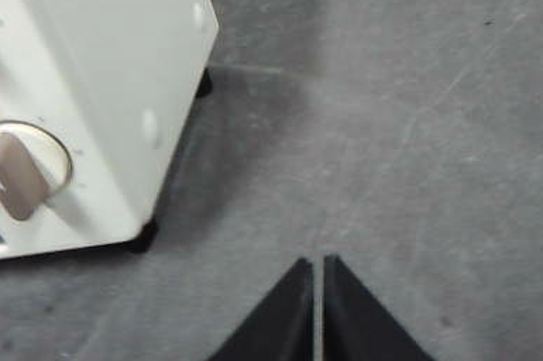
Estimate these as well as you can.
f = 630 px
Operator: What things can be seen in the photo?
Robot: A white appliance with a dial and black feet, and two dark gripper fingers
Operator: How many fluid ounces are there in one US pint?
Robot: 16 US fluid ounces
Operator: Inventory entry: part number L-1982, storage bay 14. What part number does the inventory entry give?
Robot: L-1982
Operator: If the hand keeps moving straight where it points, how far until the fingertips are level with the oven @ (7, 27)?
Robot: 11.5 cm
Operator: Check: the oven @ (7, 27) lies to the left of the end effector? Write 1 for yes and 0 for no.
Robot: 1
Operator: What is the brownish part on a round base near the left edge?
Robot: A control knob
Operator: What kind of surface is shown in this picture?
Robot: It is a flat, dull grey surface with some scratches and small dark marks.
